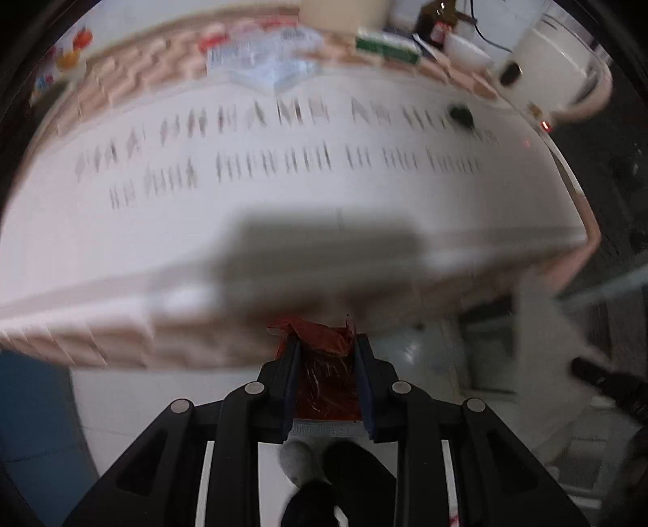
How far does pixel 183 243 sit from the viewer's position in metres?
0.166

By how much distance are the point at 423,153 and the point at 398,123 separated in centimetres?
4.9

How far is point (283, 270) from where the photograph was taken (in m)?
0.172

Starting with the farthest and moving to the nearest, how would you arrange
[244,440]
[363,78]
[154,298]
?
[363,78], [154,298], [244,440]

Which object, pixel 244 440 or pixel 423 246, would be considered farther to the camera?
pixel 423 246

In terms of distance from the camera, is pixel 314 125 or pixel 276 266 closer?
pixel 276 266

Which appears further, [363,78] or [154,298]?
[363,78]

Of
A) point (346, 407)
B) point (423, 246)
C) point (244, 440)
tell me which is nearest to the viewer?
point (244, 440)

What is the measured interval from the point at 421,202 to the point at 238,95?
236mm

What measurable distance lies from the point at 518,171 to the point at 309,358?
374 mm

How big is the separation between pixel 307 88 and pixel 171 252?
0.236 metres

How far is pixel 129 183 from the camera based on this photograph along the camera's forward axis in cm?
17.2

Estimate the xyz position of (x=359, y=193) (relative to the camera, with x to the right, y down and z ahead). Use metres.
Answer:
(0.028, -0.069, 0.198)

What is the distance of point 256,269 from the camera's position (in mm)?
170

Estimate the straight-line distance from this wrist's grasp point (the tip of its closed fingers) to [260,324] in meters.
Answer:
0.056

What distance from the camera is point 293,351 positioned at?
10.2cm

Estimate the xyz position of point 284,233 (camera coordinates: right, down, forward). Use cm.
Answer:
(-3.0, -3.2, 17.9)

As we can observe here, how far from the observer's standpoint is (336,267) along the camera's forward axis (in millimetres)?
179

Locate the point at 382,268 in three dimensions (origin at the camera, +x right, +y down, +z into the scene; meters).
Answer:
(0.043, -0.006, 0.185)

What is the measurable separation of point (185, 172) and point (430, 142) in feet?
0.836

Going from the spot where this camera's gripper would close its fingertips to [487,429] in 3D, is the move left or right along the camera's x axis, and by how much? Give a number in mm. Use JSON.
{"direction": "right", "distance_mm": 48}

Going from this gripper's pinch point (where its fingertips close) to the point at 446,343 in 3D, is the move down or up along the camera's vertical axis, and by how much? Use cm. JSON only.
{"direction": "down", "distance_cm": 25.7}

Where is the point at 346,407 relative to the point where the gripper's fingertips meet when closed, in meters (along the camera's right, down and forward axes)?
(0.011, 0.033, -0.013)

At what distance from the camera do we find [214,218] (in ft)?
0.573

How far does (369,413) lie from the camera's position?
74mm

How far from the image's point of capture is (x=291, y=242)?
17.8cm

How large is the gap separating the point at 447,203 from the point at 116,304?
0.305 m
